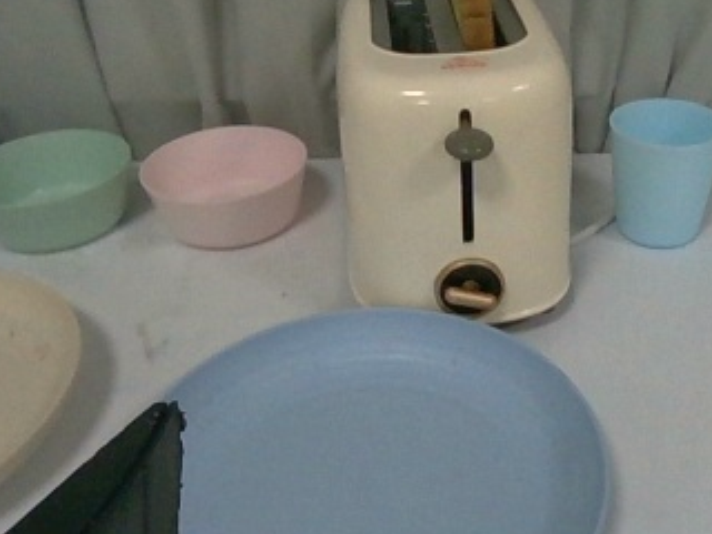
* **offset from gripper axis to the blue plate at (394,503):** Left by 2.8 cm, down by 25.6 cm.
* **tool tip to the cream toaster along axis:** 32.6 cm.
* **the blue plate at (394,503) distance from lens:** 41.2 cm.
